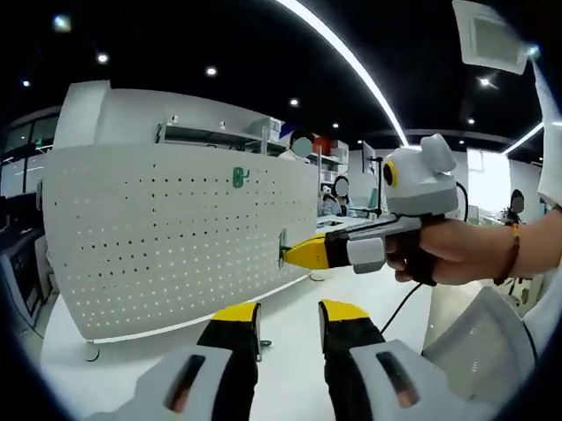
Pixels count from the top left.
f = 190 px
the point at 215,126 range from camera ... 2.721 metres
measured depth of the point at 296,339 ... 0.311 metres
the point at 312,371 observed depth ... 0.222 metres
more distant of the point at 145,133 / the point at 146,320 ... The point at 145,133
